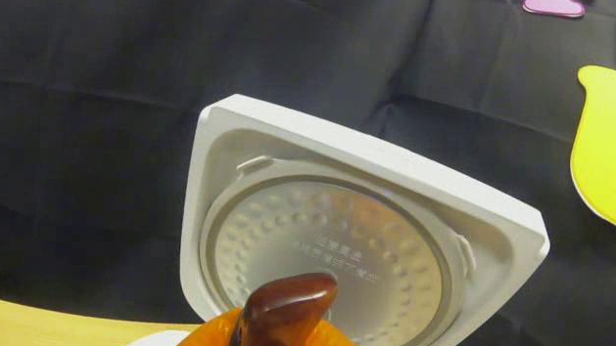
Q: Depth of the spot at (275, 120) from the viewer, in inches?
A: About 7.1 inches.
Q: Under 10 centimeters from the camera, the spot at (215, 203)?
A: No.
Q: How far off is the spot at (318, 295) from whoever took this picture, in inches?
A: About 3.7 inches.
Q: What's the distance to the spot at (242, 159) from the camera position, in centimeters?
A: About 20.2 centimeters.
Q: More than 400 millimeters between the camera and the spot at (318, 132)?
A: No.
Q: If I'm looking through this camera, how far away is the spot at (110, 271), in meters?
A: About 0.790 meters.
